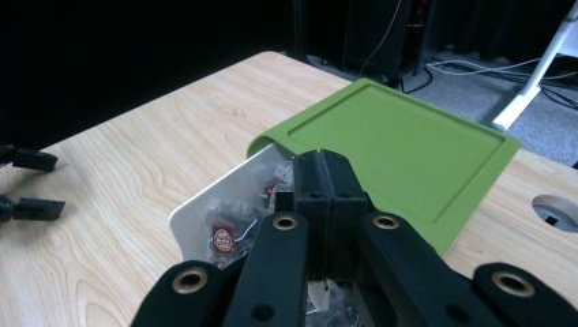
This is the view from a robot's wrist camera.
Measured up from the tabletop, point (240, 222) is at 9.6 cm.
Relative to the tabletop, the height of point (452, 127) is 12.3 cm.
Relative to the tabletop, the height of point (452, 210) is 12.8 cm.
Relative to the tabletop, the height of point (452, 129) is 12.3 cm.
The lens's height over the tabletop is 26.3 cm.
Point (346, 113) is 12.4 cm above the tabletop.
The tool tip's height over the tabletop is 18.1 cm.
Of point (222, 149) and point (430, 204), point (430, 204) is higher.
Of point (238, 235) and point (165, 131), point (165, 131) is lower.
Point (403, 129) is 12.3 cm above the tabletop.
